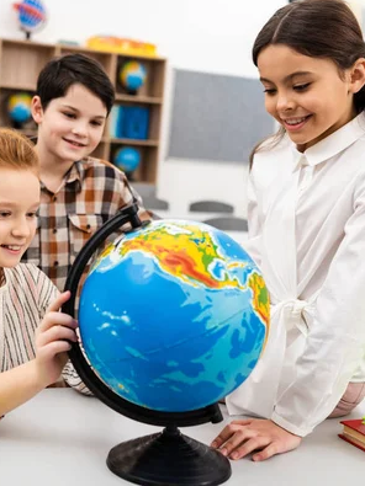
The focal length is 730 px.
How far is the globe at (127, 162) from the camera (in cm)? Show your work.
Endpoints: (113, 160), (141, 160)
Actual size: about 26.3 cm
Apparent size = 141 - 113 = 28 px
Distance = focal length * actual size / apparent size = 730 * 26.3 / 28 = 685.7 cm
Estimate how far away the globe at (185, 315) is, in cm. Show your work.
Endpoints: (77, 315), (269, 315)
Actual size: about 24.6 cm
Apparent size = 269 - 77 = 192 px
Distance = focal length * actual size / apparent size = 730 * 24.6 / 192 = 93.5 cm
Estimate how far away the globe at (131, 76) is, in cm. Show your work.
Endpoints: (132, 60), (132, 93)
Actual size: about 30.8 cm
Apparent size = 93 - 60 = 33 px
Distance = focal length * actual size / apparent size = 730 * 30.8 / 33 = 681.3 cm
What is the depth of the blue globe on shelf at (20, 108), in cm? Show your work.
Endpoints: (19, 92), (19, 127)
Actual size: about 31.2 cm
Apparent size = 127 - 92 = 35 px
Distance = focal length * actual size / apparent size = 730 * 31.2 / 35 = 650.7 cm
